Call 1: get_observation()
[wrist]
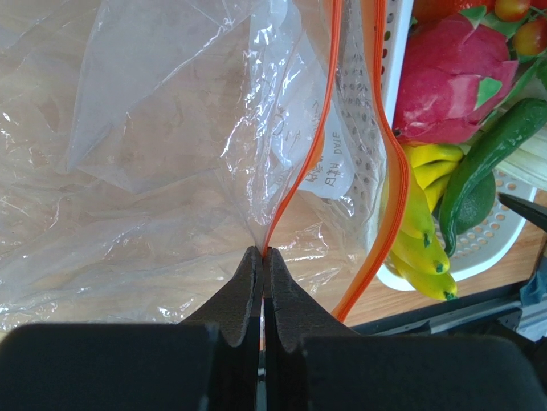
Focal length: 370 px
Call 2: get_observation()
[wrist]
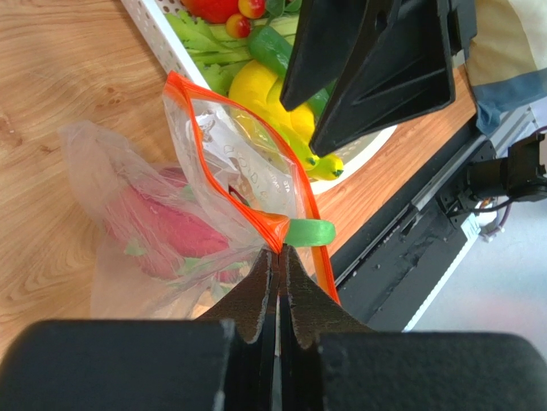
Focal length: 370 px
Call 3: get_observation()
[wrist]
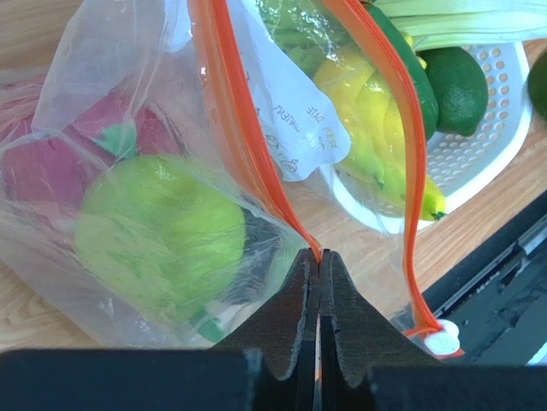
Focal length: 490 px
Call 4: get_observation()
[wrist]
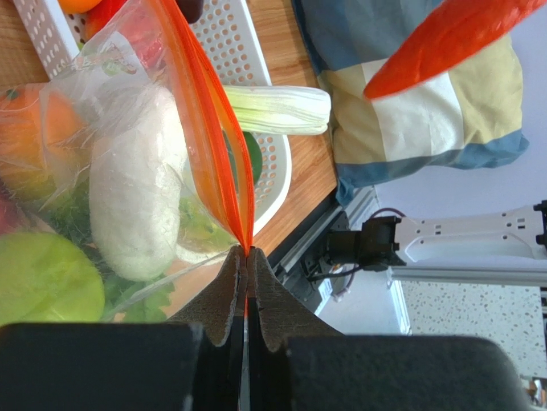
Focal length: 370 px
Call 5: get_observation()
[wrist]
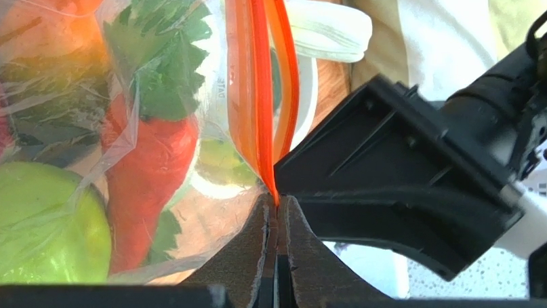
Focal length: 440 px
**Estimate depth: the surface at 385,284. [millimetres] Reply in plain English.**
It's about 988 mm away.

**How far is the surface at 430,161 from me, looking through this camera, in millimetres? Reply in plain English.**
209 mm, roughly.

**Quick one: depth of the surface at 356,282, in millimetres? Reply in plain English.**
It's about 81 mm away.

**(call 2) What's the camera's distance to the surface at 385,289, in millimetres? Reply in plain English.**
I'd estimate 497 mm.

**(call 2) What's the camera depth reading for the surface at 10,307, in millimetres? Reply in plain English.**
That's 289 mm.

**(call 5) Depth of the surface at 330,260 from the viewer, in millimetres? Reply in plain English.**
92 mm, roughly.

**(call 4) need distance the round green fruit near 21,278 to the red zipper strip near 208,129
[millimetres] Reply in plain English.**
Around 114 mm.

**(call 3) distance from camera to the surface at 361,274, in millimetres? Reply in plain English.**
429 mm or so.

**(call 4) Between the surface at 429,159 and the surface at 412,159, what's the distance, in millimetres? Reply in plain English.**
approx 31 mm

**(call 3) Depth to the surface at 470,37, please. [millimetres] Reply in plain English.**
Maybe 380 mm.

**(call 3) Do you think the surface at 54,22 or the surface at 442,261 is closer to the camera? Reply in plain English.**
The surface at 54,22 is in front.

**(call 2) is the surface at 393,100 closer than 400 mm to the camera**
Yes

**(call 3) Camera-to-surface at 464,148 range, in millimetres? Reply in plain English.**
About 422 mm from the camera.

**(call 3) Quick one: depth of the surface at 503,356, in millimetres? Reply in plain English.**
505 mm from the camera.

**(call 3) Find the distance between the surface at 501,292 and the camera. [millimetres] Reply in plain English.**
About 511 mm.

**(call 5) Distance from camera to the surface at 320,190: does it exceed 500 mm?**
No

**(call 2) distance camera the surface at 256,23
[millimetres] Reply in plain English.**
Approximately 365 mm.

